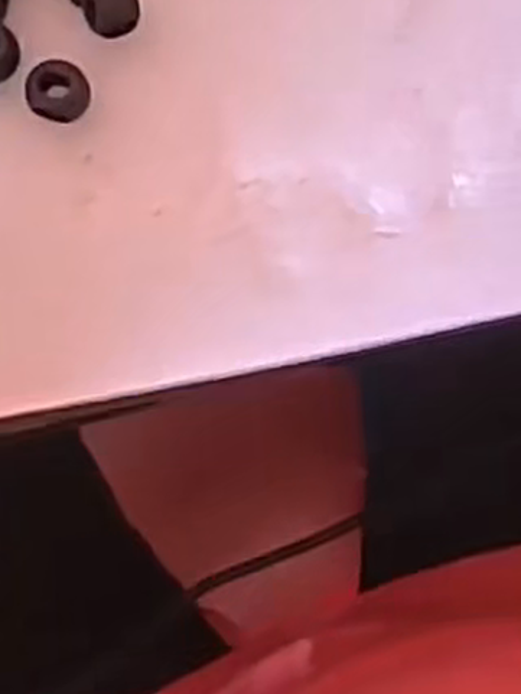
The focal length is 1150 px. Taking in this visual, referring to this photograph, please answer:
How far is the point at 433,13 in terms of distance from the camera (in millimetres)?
340

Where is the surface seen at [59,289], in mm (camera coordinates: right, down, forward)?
(-56, -16, 332)

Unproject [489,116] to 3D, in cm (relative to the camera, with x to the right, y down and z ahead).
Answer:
(6.8, -6.8, 33.5)

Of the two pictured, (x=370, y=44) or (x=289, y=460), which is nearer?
(x=370, y=44)

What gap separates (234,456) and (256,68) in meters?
0.57

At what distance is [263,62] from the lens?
34.3 centimetres

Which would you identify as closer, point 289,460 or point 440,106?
point 440,106

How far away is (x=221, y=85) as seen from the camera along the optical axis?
34.2 cm

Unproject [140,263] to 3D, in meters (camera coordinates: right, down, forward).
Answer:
(-0.034, -0.024, 0.334)

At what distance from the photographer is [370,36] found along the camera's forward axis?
0.34 metres

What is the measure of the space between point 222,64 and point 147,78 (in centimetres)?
2.2

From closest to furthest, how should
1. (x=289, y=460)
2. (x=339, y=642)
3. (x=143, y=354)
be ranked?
(x=143, y=354) → (x=339, y=642) → (x=289, y=460)

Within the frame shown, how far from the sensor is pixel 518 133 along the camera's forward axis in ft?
1.09

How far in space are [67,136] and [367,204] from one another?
89 millimetres

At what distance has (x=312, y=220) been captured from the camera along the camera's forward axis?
0.33 meters

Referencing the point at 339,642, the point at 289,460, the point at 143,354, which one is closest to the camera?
the point at 143,354

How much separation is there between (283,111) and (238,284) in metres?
0.05

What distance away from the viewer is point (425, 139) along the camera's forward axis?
1.100ft

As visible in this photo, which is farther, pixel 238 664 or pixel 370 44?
pixel 238 664

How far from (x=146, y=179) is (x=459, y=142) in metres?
0.09

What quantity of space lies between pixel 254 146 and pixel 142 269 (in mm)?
49

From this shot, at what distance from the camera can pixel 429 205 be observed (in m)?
0.33

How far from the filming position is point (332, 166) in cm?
33.6
